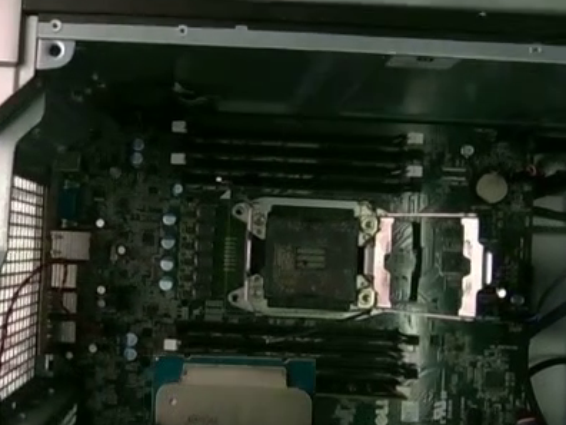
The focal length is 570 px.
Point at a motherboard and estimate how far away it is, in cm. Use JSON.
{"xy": [359, 248], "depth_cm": 36.2}
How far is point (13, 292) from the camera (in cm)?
27.2
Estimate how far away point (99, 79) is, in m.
0.29
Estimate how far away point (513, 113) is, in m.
0.33
